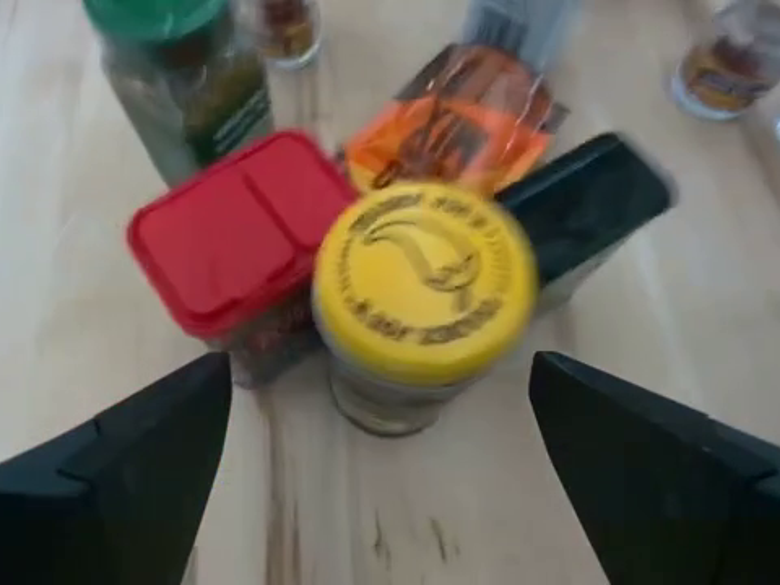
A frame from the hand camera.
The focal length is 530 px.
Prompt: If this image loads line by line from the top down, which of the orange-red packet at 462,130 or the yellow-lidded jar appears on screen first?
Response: The orange-red packet.

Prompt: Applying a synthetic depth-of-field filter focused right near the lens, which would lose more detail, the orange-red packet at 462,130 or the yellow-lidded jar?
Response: The orange-red packet.

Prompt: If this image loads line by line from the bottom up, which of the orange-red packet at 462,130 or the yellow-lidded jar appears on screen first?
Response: The yellow-lidded jar.

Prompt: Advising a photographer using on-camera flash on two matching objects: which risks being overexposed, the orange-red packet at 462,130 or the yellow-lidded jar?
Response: The yellow-lidded jar.

